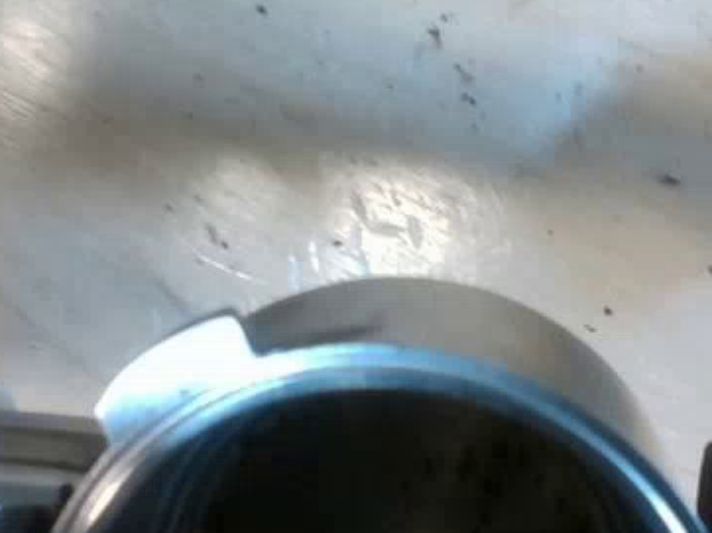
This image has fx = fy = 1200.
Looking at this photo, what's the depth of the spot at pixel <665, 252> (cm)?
Approximately 23.4 cm.

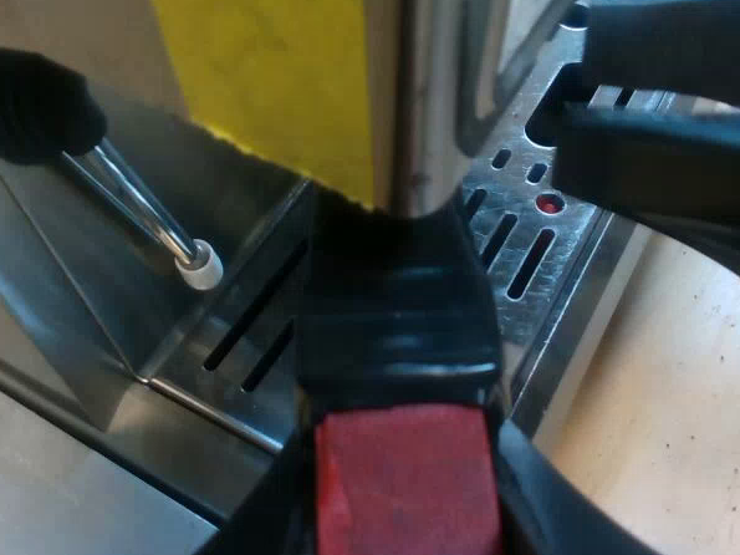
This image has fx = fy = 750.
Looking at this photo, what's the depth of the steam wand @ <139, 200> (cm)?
Approximately 21.6 cm.

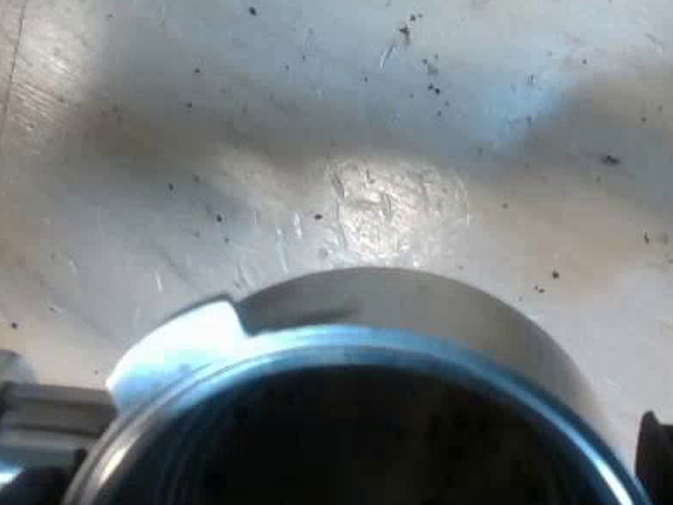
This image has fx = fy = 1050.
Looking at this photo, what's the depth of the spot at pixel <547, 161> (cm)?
Approximately 23.6 cm.

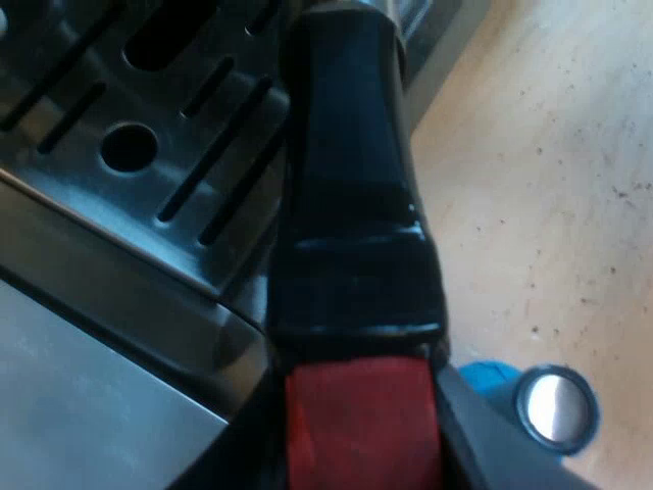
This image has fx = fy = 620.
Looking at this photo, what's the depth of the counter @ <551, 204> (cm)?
Approximately 27.2 cm.

